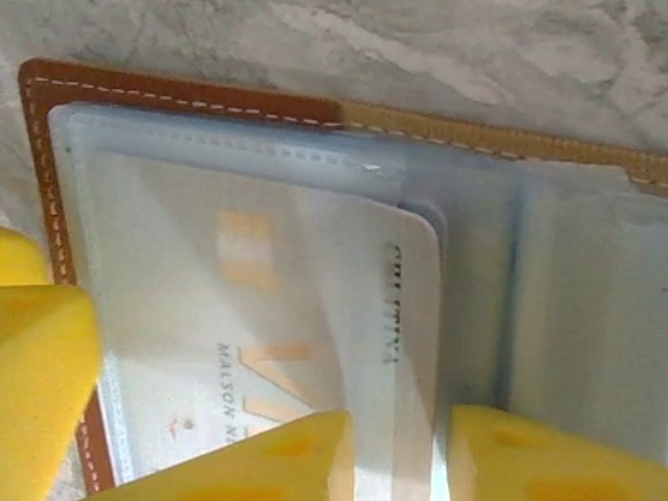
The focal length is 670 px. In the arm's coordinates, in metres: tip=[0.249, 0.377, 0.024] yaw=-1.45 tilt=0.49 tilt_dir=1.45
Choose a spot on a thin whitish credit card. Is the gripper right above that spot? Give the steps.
Thin whitish credit card: pixel (263, 304)
Going straight down, the gripper lands at: (406, 438)
Gap right in the picture ≈ -0.022 m
Gap up in the picture ≈ 0.017 m
Picture right, in the arm's axes = (cos(yaw), sin(yaw)) = (cos(-1.45), sin(-1.45)) = (0.121, -0.993)
Picture up, in the arm's axes = (-sin(yaw), cos(yaw)) = (0.993, 0.121)
Move = gap right · picture right + gap up · picture up = -0.022 · (0.121, -0.993) + 0.017 · (0.993, 0.121) = (0.014, 0.024) m
Goal = tip + move = (0.249, 0.377) + (0.014, 0.024) = (0.263, 0.401) m
Distance to move = √(0.014² + 0.024²) = 0.028 m
Lined up (within 0.02 m)? 0.028 ≥ 0.02, so no
